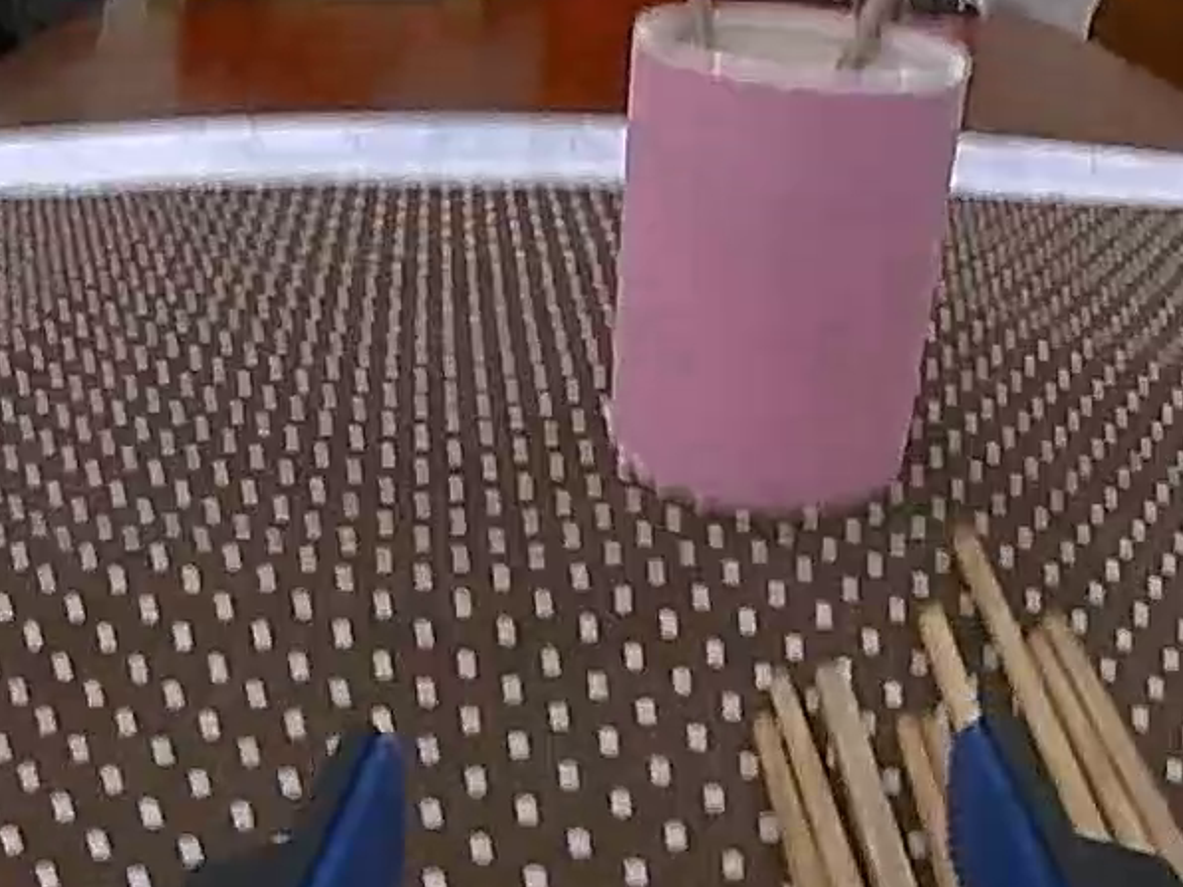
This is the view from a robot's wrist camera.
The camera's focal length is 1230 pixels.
**Relative to the pink cup, is the camera's pointing error a rightward one?**
No

**Before grasping, the arm should get the pink cup into the image centre. Should the camera yaw left or right?**
Right

